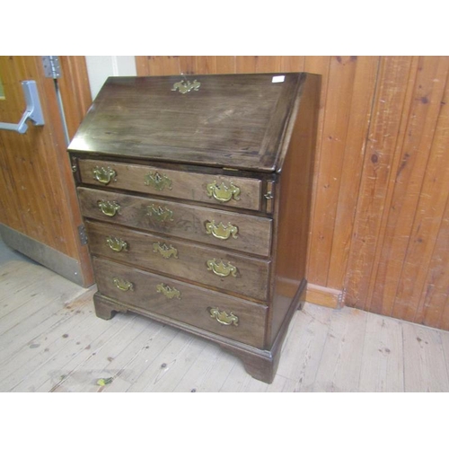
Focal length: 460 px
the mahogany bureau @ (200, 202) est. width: 84 cm
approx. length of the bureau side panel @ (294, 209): 102 cm
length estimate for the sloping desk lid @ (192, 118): 75 cm
